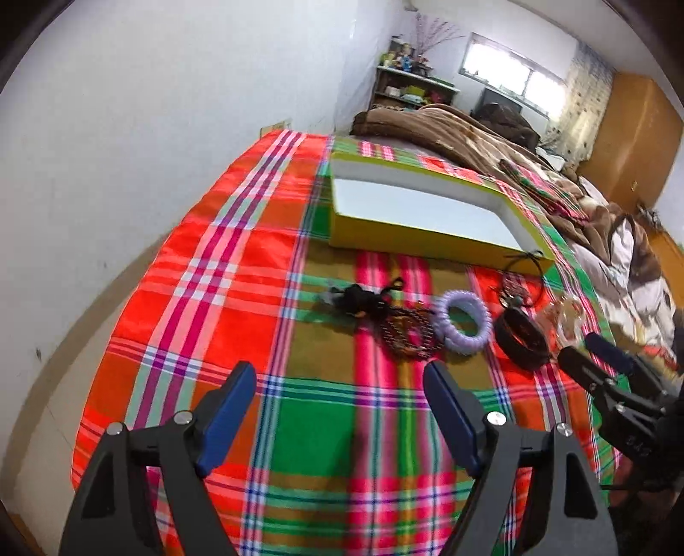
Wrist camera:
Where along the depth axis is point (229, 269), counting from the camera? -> Maybe 19.2 centimetres.
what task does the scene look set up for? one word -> tidying
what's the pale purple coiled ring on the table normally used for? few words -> tying up hair
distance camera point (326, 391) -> It's 14.6 centimetres away.
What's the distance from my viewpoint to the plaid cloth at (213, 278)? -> I'd say 18.3 centimetres.
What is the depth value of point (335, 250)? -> Point (335, 250) sits about 22.5 centimetres away.
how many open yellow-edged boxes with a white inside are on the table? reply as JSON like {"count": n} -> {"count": 1}
